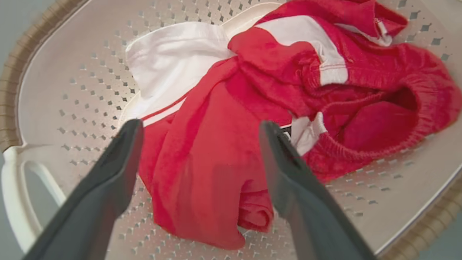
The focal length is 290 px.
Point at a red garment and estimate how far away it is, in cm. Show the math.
Position in the image: (370, 96)
Edge pixels: (149, 190), (400, 43)
Size in pixels = sqrt((400 - 149)^2 + (190 - 43)^2) = 291 px
Real size: about 24.5 cm
Distance from the camera = focal length * real size / size in pixels = 290 * 24.5 / 291 = 24.4 cm
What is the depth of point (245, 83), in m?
0.27
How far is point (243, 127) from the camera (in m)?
0.24
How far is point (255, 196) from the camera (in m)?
0.23
